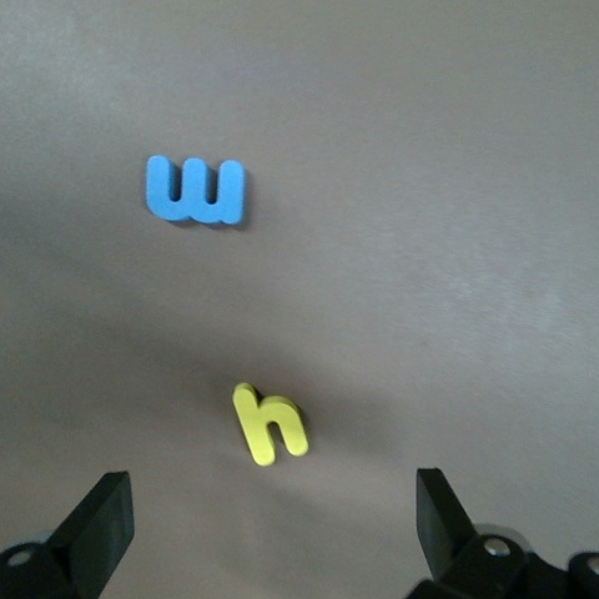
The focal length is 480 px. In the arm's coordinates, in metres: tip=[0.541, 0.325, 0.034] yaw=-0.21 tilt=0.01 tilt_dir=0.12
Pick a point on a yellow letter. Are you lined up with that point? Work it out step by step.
Yellow letter: at (281, 411)
Going straight down, the gripper lands at: (279, 437)
Error right in the image ≈ 0.001 m
Error up in the image ≈ 0.011 m
Image right, in the arm's axes = (cos(yaw), sin(yaw)) = (cos(-0.21), sin(-0.21)) = (0.978, -0.208)
Image up, in the arm's axes = (-sin(yaw), cos(yaw)) = (0.208, 0.978)
Move = error right * image right + error up * image up = 0.001 * (0.978, -0.208) + 0.011 * (0.208, 0.978) = (0.003, 0.011) m
New position = tip + move = (0.541, 0.325) + (0.003, 0.011) = (0.544, 0.336) m
Length of the move = sqrt(0.003^2 + 0.011^2) = 0.011 m
Lined up (within 0.02 m)? 0.011 < 0.02, so yes
